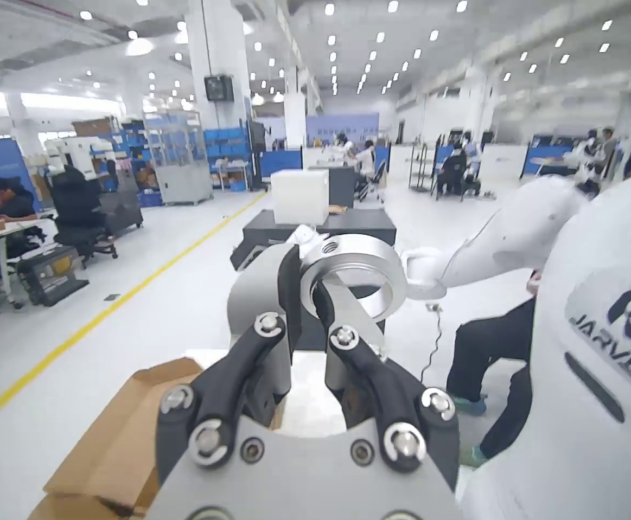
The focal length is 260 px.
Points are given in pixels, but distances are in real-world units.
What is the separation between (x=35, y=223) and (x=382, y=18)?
800.9 cm

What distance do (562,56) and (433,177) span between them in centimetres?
425.0

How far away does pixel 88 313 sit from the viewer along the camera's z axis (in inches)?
84.98

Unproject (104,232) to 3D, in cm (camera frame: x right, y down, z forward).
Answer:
(-287.9, -38.4, 336.7)

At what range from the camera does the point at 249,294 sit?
0.318 feet

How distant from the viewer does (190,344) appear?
1.82 m

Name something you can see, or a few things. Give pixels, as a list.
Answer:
- large silver ring [361,252]

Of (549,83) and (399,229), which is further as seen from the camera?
(549,83)

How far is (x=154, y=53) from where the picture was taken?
19.777 ft

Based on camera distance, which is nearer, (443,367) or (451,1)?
(443,367)

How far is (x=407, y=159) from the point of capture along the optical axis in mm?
6831

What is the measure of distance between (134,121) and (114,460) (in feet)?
25.39

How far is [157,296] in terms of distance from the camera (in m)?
2.41

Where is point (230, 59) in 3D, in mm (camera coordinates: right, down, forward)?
(-1786, -4245, 5401)

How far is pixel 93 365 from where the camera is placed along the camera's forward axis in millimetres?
1622

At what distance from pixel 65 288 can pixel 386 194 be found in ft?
18.30

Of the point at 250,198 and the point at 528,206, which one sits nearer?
the point at 528,206

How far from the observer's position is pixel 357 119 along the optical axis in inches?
269.67
